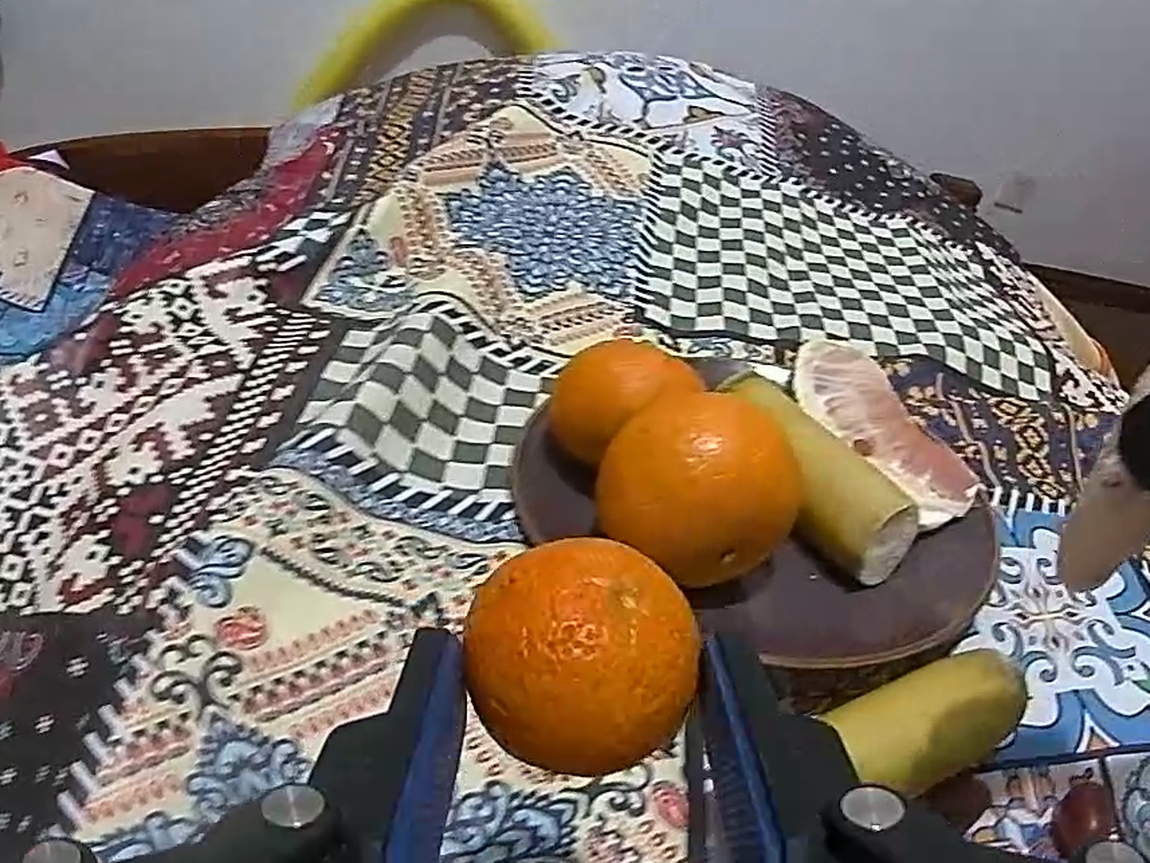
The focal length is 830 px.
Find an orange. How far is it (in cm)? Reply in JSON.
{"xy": [581, 640], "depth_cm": 11.0}
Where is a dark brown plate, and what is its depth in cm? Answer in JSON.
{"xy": [797, 610], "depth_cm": 27.9}
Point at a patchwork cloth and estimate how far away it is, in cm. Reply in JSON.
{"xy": [133, 561], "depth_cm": 25.0}
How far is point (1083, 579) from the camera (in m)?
0.15
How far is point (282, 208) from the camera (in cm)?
54.2
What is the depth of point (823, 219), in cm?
56.2
